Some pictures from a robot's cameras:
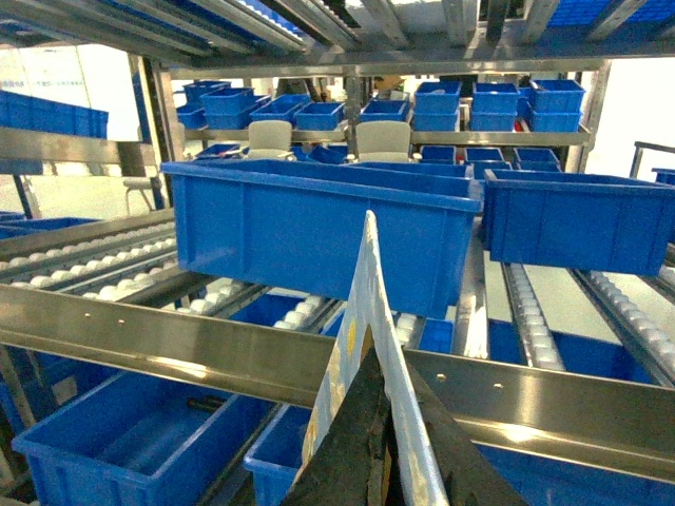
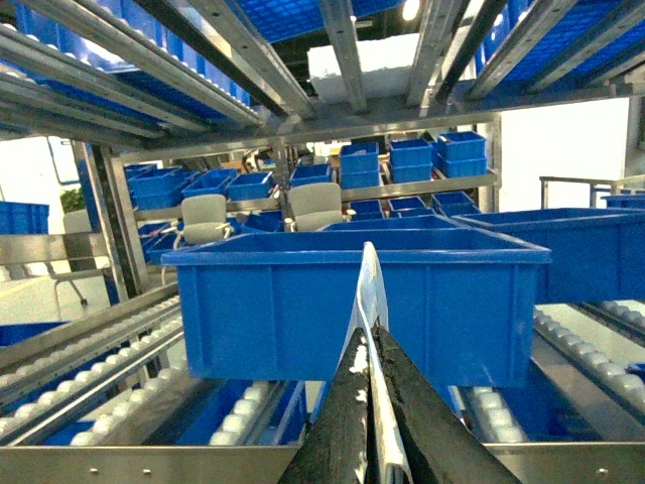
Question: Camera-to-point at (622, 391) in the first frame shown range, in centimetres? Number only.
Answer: 41.2

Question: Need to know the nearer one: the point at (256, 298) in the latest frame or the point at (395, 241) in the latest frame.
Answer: point at (256, 298) in the latest frame

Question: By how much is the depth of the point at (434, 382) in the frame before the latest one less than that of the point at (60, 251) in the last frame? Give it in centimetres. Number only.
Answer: 62.0

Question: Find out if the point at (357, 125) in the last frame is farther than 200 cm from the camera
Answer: Nope

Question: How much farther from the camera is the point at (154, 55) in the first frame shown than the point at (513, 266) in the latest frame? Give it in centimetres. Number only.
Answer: 69.7

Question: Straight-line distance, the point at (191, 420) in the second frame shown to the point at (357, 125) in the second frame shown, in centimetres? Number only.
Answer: 88.6

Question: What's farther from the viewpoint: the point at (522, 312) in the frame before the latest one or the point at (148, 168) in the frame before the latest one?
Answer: point at (148, 168) in the frame before the latest one

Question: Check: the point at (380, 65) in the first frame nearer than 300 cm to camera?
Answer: Yep

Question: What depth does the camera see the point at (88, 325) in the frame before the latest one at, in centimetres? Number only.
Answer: 58.2

